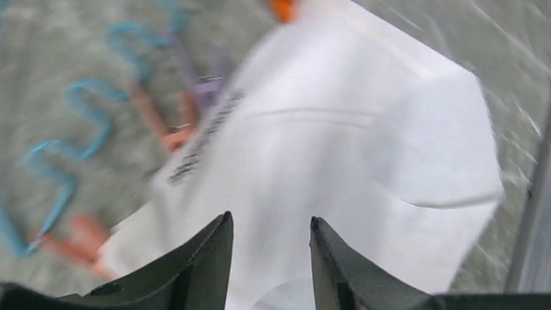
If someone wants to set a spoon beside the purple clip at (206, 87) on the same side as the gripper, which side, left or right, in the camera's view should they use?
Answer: Right.
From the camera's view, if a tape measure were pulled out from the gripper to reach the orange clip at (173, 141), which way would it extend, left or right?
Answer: Left.
